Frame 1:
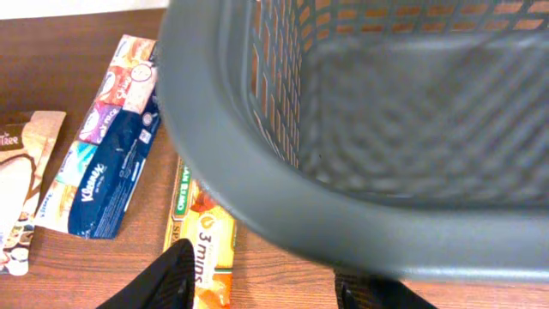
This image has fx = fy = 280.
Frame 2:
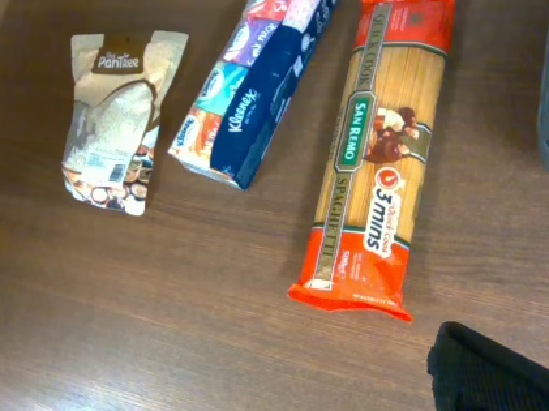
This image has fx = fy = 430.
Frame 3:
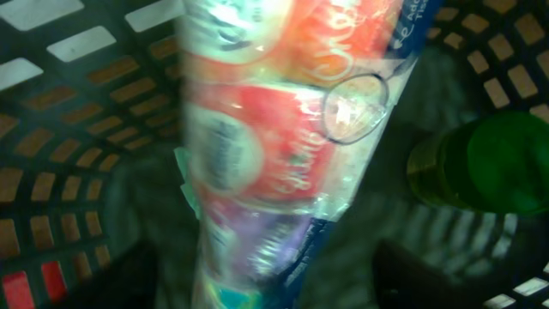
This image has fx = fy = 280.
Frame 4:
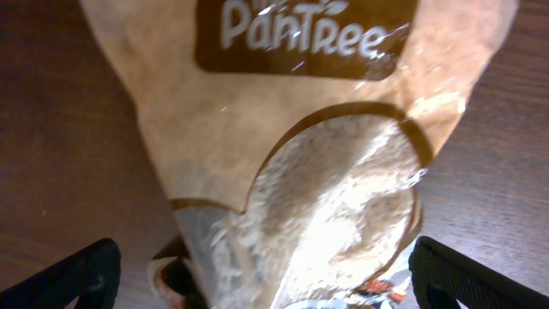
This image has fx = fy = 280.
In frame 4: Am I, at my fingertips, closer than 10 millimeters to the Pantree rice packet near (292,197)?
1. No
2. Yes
1.
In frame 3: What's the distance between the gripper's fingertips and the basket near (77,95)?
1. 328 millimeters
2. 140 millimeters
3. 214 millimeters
2.
